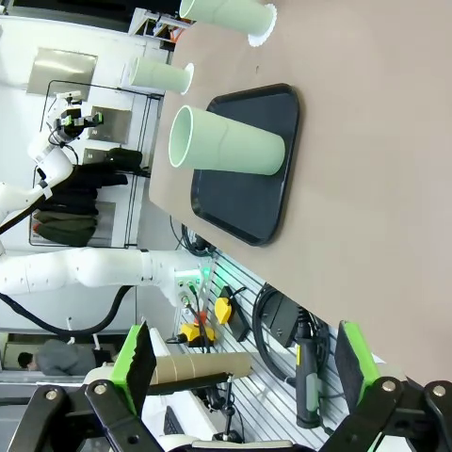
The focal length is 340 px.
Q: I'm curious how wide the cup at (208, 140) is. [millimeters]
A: approximately 73mm
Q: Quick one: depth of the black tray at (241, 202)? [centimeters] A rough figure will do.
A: approximately 61cm
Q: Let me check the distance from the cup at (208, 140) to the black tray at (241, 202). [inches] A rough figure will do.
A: approximately 8in
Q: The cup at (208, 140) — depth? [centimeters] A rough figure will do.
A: approximately 43cm
